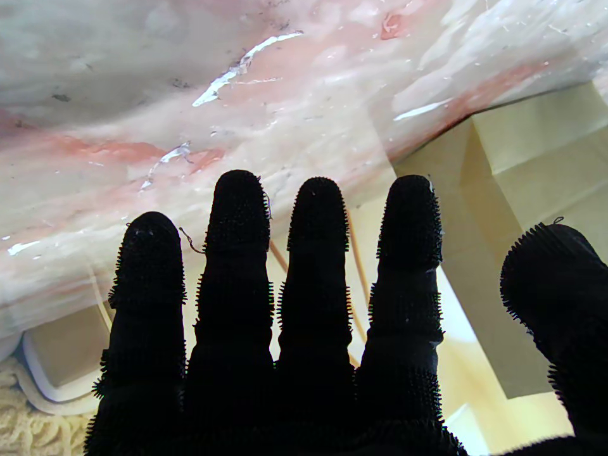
### Pixel (373, 246) and the bag near (568, 190): distance?
a. 39 centimetres b. 121 centimetres c. 22 centimetres d. 69 centimetres
a. 39 centimetres

### Can you tell how far the bag near (568, 190) is from the camera?
a. 64 centimetres b. 21 centimetres c. 44 centimetres d. 31 centimetres
d. 31 centimetres

### How much farther than pixel (95, 337) is pixel (373, 246) from the camera?
a. 10 centimetres b. 20 centimetres
b. 20 centimetres

